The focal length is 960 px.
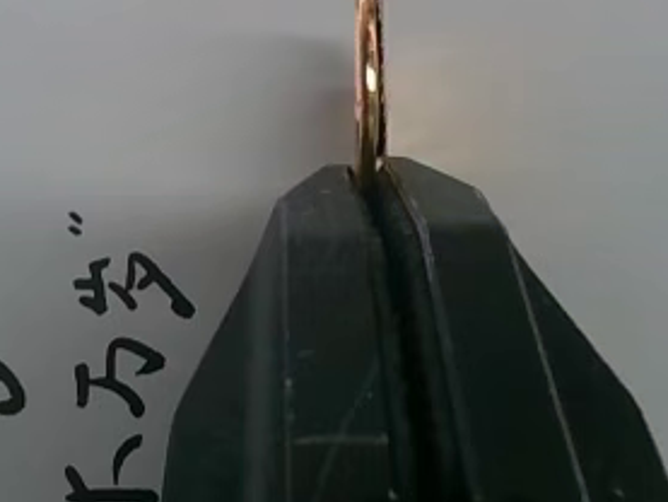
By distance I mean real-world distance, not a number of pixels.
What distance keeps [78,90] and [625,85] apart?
64mm

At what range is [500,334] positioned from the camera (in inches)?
2.89

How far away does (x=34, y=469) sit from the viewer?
93 millimetres

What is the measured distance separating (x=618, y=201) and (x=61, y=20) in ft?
0.233

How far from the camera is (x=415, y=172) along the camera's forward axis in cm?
10.1

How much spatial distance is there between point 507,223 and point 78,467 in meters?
0.047

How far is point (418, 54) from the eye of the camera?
10.8cm

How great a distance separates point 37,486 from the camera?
0.303 feet

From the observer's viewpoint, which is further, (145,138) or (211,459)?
(145,138)

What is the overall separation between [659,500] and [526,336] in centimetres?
1.5

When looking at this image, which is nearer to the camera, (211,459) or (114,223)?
(211,459)

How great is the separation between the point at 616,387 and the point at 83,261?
0.184 ft

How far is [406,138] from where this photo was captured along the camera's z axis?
0.101 meters

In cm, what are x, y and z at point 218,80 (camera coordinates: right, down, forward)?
(-1.3, -2.0, 11.0)

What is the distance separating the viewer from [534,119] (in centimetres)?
10.3

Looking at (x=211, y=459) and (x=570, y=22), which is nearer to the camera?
(x=211, y=459)

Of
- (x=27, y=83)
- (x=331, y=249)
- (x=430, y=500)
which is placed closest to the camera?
(x=430, y=500)

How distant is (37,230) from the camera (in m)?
0.105

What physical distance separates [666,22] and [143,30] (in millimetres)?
62

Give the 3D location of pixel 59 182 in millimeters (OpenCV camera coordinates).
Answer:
(-31, -8, 107)

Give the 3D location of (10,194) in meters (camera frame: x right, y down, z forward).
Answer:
(-0.037, -0.007, 0.108)

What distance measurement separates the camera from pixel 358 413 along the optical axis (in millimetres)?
65

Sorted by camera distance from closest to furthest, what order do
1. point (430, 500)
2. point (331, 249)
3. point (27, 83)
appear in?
1. point (430, 500)
2. point (331, 249)
3. point (27, 83)
